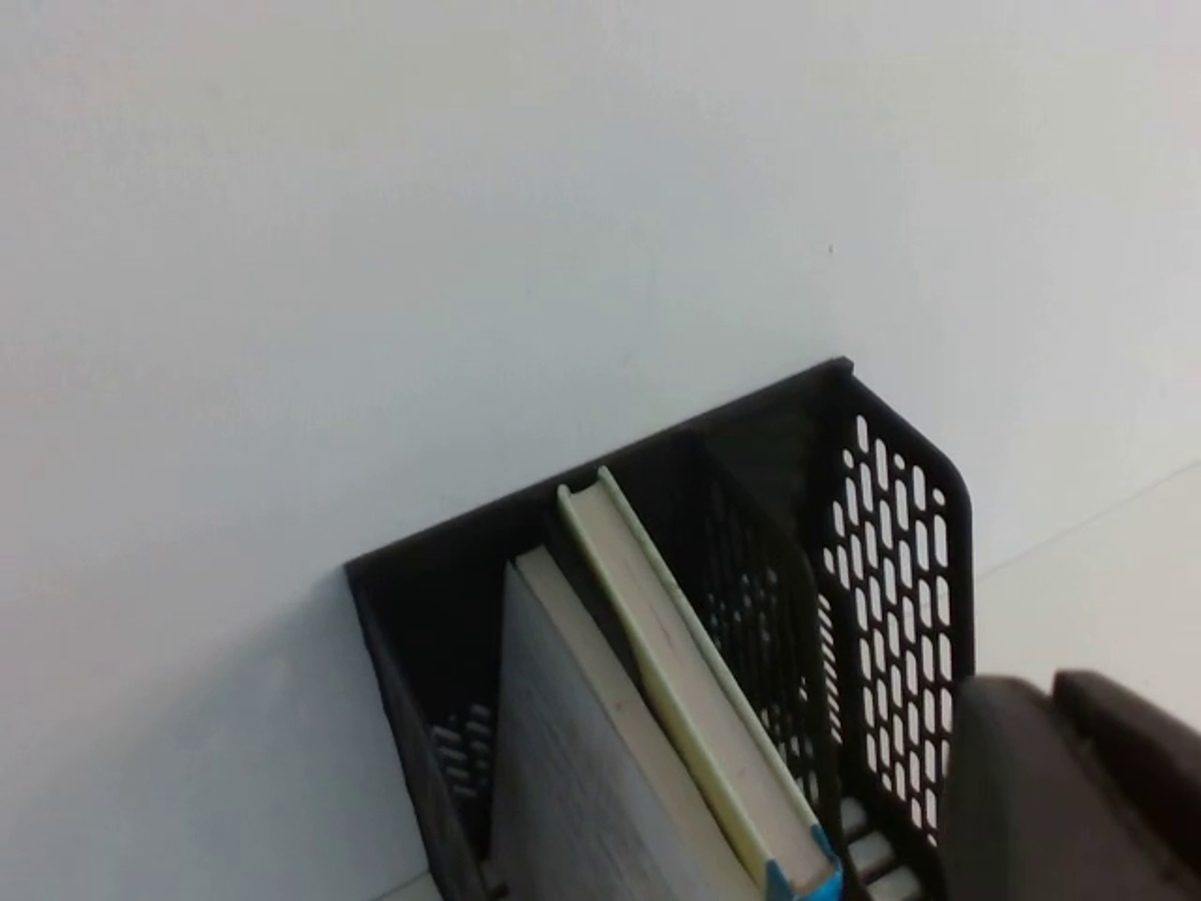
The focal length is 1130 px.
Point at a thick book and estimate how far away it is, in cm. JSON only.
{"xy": [684, 684], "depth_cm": 41.6}
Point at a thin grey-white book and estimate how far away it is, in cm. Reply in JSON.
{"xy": [573, 759], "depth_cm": 47.4}
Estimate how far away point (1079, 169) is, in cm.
50.9
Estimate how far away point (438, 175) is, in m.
0.35
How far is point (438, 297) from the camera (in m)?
0.38
